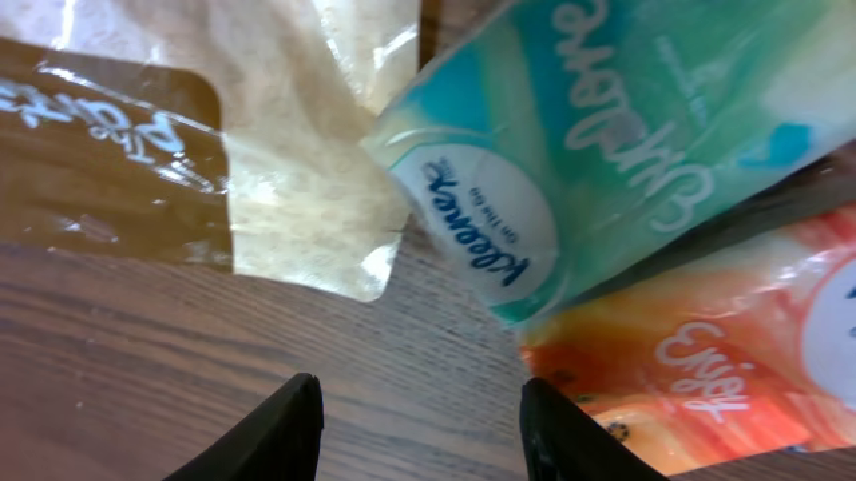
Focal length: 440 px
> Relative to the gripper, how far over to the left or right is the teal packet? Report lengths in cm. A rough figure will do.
right: 3
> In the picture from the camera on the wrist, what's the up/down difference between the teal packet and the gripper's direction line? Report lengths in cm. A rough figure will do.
up: 6
